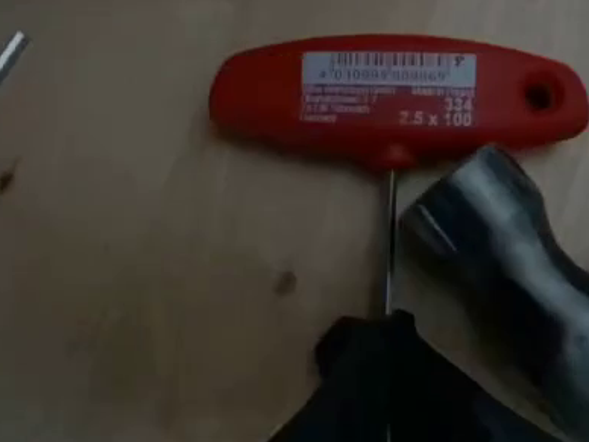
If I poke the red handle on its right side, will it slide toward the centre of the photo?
yes
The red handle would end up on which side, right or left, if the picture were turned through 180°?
left
